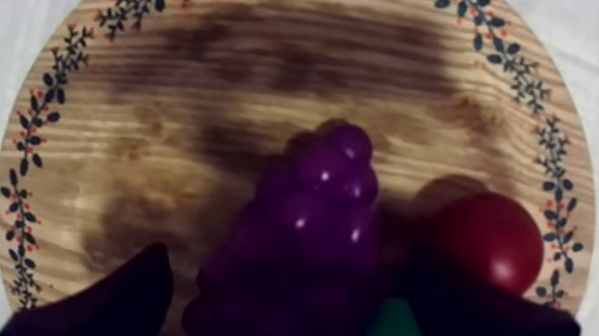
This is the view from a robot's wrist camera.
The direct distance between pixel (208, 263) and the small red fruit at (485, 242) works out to 9 centimeters.
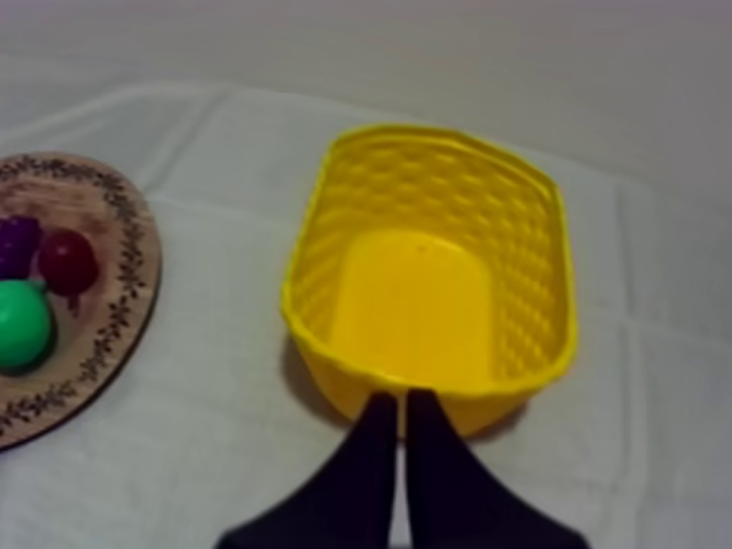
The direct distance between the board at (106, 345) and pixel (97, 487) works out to 10 centimeters.
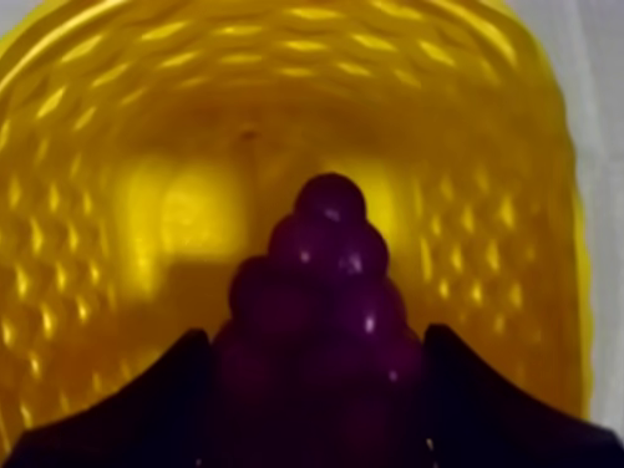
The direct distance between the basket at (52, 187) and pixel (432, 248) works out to 15 centimeters.
